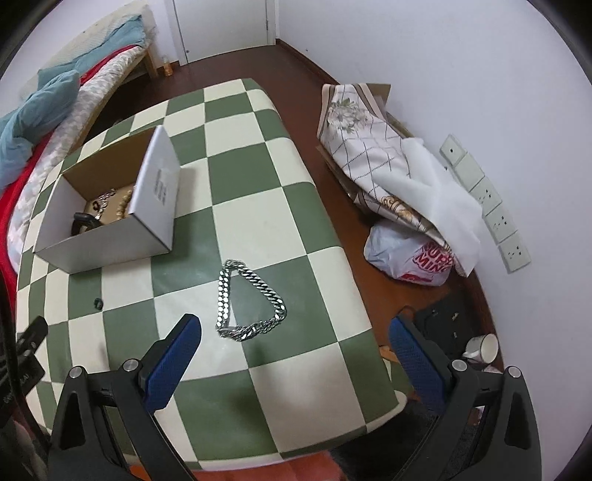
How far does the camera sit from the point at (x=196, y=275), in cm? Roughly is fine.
~20 centimeters.
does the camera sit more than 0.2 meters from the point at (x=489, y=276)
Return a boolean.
True
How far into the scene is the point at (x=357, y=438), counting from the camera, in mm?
~147 millimeters.
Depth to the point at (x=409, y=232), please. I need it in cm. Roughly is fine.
~55 centimeters.
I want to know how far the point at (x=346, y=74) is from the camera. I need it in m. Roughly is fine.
~0.90 meters.
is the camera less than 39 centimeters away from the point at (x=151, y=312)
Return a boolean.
True
